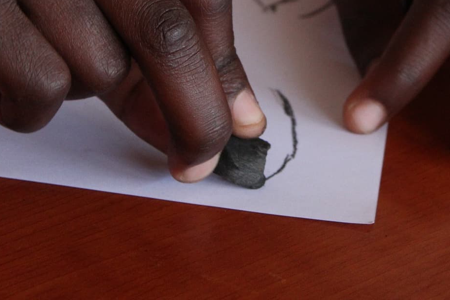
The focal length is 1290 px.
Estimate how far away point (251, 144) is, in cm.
54.7
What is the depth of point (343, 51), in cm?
63.3
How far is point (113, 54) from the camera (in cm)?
50.9
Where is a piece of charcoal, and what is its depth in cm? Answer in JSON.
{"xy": [243, 162], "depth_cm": 54.1}
